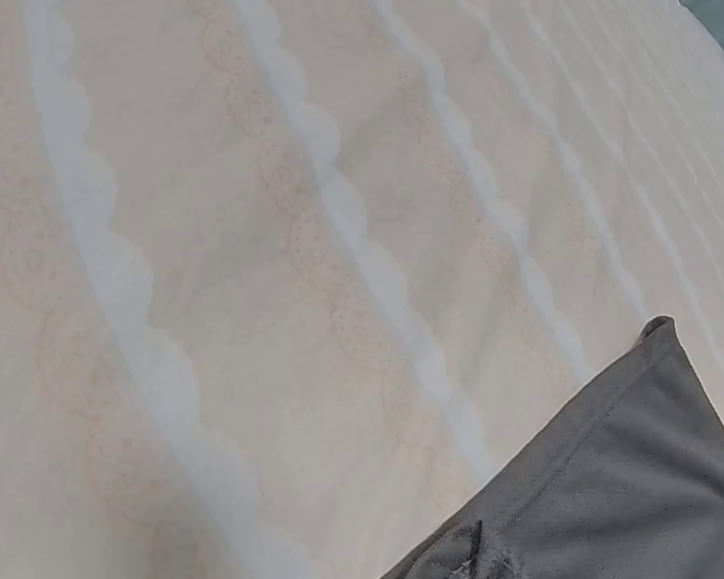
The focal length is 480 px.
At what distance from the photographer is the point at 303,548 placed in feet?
0.397

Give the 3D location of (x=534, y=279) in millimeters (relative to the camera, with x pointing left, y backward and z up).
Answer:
(-75, -208, 6)

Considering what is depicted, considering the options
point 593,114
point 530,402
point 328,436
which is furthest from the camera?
point 593,114

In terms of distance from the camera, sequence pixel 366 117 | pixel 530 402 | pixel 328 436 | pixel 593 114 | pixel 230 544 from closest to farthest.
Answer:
1. pixel 230 544
2. pixel 328 436
3. pixel 530 402
4. pixel 366 117
5. pixel 593 114

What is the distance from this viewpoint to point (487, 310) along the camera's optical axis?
0.613 feet

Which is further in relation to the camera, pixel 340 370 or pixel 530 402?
pixel 530 402

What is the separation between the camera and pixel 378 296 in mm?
167

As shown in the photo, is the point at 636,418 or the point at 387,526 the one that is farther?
the point at 636,418

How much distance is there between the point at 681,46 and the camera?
1.996 feet

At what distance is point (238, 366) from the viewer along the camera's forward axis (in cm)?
13.7

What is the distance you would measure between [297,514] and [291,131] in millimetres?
124

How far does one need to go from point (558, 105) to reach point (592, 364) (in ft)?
0.579

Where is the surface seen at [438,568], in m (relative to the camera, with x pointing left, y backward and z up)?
(-0.017, -0.125, -0.080)

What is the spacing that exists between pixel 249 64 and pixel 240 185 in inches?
2.09

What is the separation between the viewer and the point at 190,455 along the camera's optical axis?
0.399 feet

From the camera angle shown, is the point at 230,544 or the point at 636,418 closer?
the point at 230,544

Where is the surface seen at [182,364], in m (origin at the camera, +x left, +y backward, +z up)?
(0.047, -0.131, -0.018)

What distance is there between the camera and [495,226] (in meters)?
0.209

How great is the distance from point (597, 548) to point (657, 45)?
0.621 m

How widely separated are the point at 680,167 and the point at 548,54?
0.569 ft

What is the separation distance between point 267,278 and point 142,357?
0.042 meters

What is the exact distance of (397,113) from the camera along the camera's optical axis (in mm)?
208

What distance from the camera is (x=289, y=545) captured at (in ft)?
0.395
